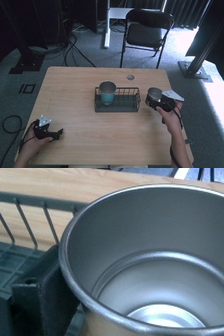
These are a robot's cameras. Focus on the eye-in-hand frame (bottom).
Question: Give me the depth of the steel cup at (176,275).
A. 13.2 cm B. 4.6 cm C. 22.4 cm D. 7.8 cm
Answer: A

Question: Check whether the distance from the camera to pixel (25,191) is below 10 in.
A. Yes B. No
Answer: B

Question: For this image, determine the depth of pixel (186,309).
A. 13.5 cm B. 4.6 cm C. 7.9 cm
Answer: A

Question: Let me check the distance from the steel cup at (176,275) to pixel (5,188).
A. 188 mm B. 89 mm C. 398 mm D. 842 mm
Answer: C

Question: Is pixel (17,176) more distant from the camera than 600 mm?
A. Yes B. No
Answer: B

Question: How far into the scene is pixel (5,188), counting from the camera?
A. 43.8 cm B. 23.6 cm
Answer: A

